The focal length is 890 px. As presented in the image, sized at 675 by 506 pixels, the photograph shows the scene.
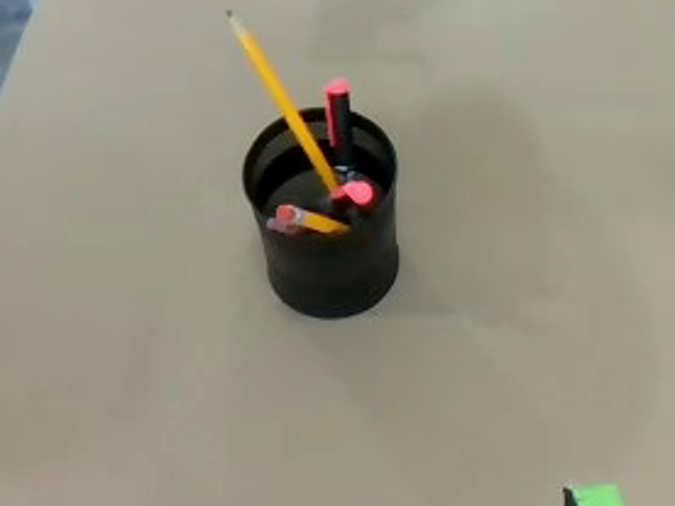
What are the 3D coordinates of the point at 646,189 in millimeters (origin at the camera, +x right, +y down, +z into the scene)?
(205, -43, 563)

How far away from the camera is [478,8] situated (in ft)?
2.130

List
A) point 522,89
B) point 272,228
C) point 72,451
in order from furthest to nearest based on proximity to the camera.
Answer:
point 522,89 > point 72,451 > point 272,228

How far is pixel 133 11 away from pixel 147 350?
294 mm

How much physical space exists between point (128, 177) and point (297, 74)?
0.141 metres

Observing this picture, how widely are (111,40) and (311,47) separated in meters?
0.158

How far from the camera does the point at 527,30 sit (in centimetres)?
63.6

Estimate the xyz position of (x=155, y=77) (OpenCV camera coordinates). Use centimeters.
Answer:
(-13.4, -13.0, 63.7)

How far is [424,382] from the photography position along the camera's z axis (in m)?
0.510

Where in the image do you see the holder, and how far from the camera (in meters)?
(326, 221), 0.444 meters

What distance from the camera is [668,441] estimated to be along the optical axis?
0.479 metres

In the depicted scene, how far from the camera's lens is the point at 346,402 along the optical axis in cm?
50.6

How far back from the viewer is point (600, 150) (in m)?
0.580

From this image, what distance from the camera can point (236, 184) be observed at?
0.584 meters

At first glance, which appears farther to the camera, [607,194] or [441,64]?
[441,64]

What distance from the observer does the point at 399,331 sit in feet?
1.724

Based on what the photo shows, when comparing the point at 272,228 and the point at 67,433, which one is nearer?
the point at 272,228

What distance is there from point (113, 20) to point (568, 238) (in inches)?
15.19
